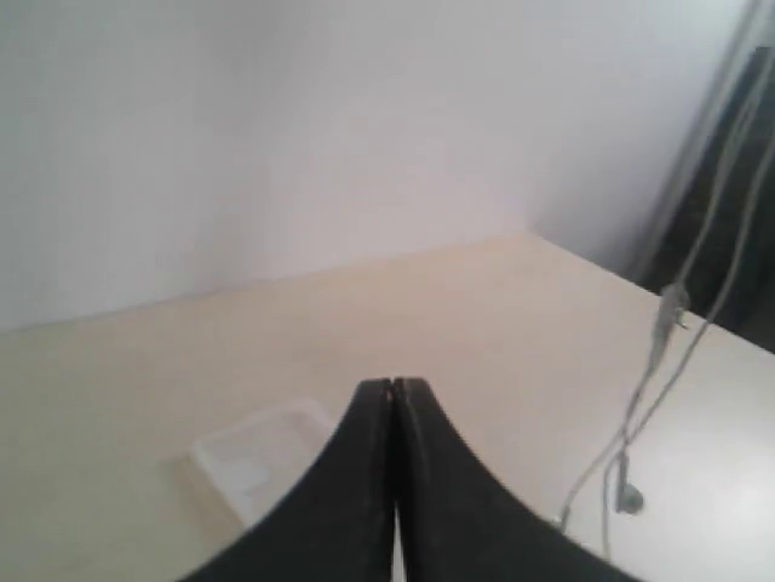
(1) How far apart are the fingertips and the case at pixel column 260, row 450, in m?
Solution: about 0.41 metres
